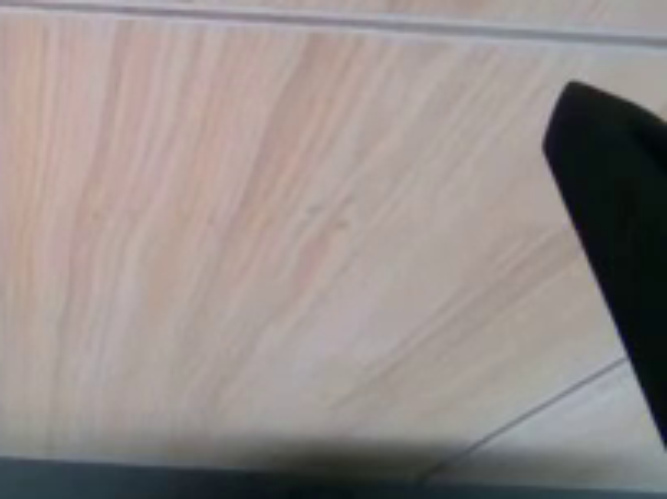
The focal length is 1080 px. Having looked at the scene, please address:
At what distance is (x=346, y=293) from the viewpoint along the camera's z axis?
57.6 cm

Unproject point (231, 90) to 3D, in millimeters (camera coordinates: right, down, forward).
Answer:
(-36, -57, 384)

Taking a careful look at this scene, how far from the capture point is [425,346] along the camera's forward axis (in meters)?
0.66

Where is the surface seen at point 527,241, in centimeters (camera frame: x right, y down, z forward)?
(8.4, -0.5, 52.8)

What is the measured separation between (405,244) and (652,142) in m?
0.40

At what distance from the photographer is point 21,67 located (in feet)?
1.16

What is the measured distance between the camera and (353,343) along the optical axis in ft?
2.11

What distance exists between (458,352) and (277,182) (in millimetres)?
252

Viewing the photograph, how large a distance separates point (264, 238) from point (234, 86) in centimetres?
13.3

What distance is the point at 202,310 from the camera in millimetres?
584

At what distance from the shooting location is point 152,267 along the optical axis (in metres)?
0.53

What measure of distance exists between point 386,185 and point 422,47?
101 millimetres

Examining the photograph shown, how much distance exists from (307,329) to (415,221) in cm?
14.2

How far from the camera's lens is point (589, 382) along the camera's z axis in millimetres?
737

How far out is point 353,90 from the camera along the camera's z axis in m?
0.39

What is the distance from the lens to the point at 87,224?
1.550 ft

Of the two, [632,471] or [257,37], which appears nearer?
[257,37]

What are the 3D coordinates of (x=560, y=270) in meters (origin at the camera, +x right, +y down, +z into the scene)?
(0.104, 0.008, 0.565)

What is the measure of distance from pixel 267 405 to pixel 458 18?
1.458 ft
